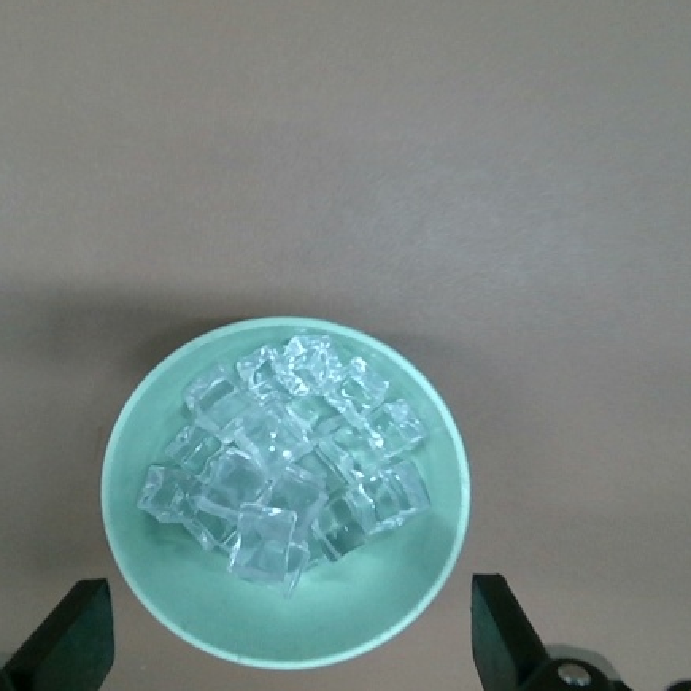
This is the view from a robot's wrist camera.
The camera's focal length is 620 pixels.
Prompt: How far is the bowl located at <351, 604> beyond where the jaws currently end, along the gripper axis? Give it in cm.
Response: 7.8 centimetres

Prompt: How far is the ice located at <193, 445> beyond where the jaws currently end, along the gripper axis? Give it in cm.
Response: 8.5 centimetres

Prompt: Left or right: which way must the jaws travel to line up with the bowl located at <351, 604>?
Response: Right

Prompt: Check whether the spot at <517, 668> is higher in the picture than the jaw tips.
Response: No

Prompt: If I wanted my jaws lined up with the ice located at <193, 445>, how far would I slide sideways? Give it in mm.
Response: 44 millimetres to the left

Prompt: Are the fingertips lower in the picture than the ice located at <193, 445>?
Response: Yes

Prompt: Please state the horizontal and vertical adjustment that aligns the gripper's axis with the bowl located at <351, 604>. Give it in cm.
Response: 1.9 centimetres to the right, then 4.6 centimetres down

